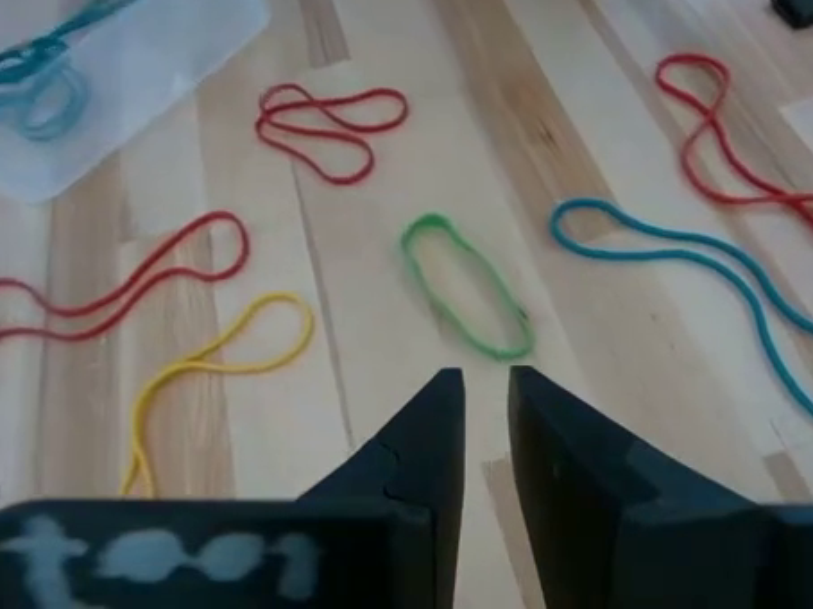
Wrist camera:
(1) how far ahead along the gripper direction is the thin red strip at 797,199
Solution: 5.5 inches forward.
(2) Up or down, in the image from the gripper's camera, to point the fingers at the thin red strip at 797,199?
Solution: Up.
(3) Is the thin red strip at 797,199 on the gripper's right or left side?
Solution: Right, that's it.
